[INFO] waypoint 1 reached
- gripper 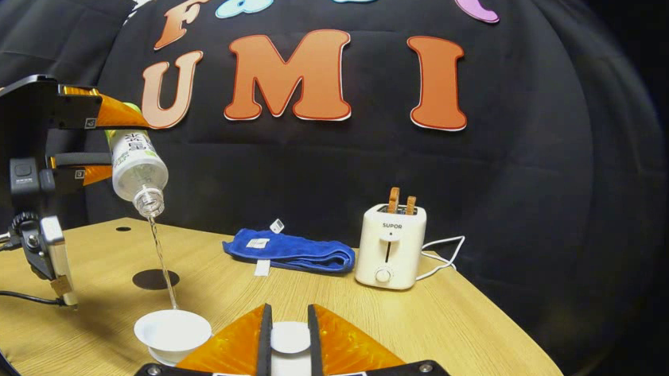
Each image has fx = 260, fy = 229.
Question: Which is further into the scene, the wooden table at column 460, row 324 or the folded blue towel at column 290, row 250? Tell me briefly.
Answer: The folded blue towel is further.

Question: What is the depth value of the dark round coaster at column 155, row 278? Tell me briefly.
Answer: Roughly 37.0 centimetres from the viewpoint.

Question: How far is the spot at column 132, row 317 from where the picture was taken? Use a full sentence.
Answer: The camera is 23.1 centimetres from the spot at column 132, row 317.

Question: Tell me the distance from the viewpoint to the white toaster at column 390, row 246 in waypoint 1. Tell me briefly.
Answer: Close to 43.3 centimetres.

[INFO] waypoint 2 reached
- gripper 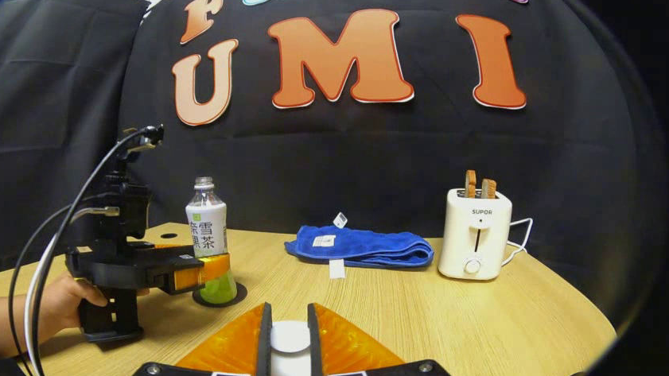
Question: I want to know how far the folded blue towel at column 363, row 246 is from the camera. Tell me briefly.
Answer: It's 53.0 centimetres away.

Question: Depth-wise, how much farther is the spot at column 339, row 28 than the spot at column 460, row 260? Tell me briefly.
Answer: I'd say 16.6 centimetres.

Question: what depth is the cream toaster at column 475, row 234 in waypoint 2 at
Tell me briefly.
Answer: 37.1 centimetres.

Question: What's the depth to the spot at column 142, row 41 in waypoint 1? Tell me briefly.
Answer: Roughly 69.6 centimetres.

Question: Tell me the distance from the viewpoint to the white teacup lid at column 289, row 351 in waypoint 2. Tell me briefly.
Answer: 9.6 centimetres, roughly.

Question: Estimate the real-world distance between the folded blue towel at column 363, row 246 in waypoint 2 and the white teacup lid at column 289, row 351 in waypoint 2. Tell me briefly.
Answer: They're about 44.5 centimetres apart.

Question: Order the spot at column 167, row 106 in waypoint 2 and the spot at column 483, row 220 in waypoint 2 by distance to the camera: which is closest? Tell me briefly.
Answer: Closer: the spot at column 483, row 220 in waypoint 2

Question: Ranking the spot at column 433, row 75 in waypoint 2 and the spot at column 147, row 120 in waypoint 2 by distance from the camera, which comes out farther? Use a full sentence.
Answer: The spot at column 147, row 120 in waypoint 2 is further away.

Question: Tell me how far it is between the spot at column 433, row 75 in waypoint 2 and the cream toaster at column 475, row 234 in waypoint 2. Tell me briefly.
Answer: Close to 40.6 centimetres.

